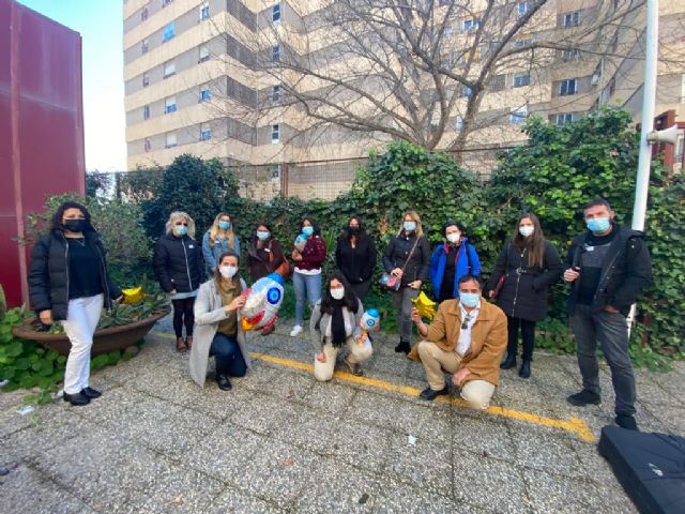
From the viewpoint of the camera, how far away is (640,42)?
7156 millimetres

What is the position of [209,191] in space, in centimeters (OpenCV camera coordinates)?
(-306, -151, 730)

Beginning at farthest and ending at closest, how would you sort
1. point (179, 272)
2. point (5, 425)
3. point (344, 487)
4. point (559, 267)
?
point (179, 272) → point (559, 267) → point (5, 425) → point (344, 487)

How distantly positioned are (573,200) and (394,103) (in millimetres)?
10267

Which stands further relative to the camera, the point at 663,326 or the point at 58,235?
the point at 663,326

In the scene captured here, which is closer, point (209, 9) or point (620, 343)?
point (620, 343)

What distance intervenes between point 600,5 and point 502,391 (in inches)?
371

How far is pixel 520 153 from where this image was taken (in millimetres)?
4832

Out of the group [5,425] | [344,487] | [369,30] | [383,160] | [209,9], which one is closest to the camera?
[344,487]

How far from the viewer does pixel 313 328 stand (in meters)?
3.48

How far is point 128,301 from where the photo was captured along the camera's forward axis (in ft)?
13.4

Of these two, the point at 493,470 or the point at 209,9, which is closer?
the point at 493,470

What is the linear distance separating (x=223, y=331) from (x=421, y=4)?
897cm

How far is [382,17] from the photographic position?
7781mm

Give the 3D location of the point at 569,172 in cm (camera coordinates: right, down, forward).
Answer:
(318, -117, 444)

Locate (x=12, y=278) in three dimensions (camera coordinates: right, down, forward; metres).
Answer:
(-4.78, 0.32, 4.60)

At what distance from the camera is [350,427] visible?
8.75 feet

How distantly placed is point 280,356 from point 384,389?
4.86 feet

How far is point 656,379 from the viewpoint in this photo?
3650mm

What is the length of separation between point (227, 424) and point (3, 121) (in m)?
5.31

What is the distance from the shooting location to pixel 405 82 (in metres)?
11.0

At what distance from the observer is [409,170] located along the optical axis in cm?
530

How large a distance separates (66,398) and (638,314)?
6.72 meters
